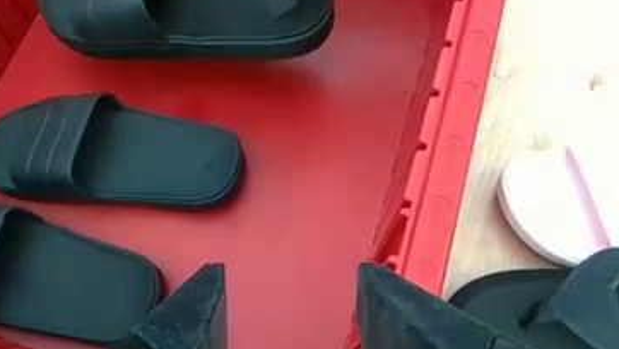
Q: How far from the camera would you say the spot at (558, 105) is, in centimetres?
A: 51.5 centimetres
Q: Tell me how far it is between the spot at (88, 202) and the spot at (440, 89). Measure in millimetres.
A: 313 millimetres
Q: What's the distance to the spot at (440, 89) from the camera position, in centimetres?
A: 29.7 centimetres
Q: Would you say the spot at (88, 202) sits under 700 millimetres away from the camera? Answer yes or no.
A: Yes
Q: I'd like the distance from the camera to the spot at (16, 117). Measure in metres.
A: 0.466 metres
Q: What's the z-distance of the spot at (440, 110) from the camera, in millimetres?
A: 291 millimetres
